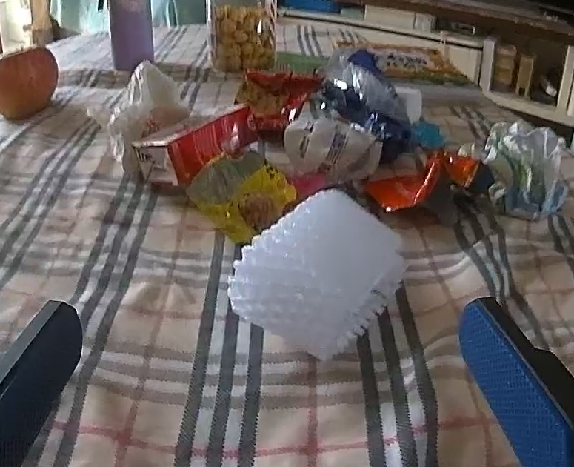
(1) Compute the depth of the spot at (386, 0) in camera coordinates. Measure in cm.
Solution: 171.8 cm
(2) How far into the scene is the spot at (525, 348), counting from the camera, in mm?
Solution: 86 mm
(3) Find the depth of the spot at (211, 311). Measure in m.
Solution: 0.244 m
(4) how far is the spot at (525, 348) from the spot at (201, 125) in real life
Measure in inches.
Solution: 11.4 in
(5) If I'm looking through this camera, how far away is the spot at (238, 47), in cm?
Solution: 54.6 cm
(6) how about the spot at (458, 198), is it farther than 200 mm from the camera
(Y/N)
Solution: Y
